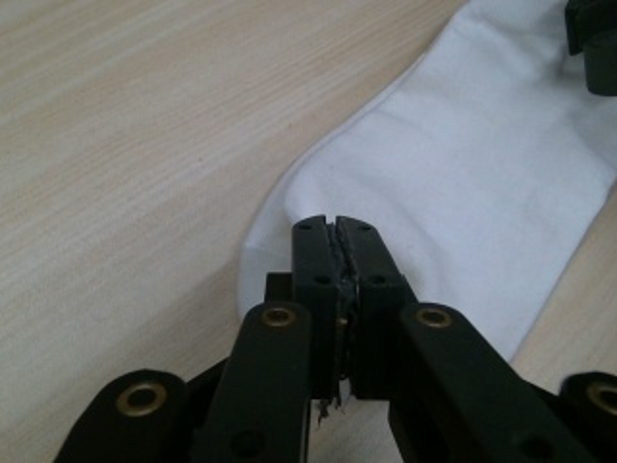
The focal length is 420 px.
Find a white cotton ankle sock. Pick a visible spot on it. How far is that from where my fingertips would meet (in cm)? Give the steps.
Where the fingertips would meet: pixel (333, 255), depth ~ 11.2 cm
White cotton ankle sock: pixel (475, 163), depth ~ 15.0 cm
Ahead = object depth - fingertip depth = 15.0 - 11.2 = 3.8 cm
Right of the fingertips ~ 5.5 cm
Down from the fingertips ~ -3.1 cm
Total distance = sqrt(ahead**2 + right**2 + down**2) = sqrt(3.8**2 + 5.5**2 + (-3.1)**2) = 7.4 cm
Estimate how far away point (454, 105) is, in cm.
15.8
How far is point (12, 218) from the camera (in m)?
0.121
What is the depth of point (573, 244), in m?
0.145
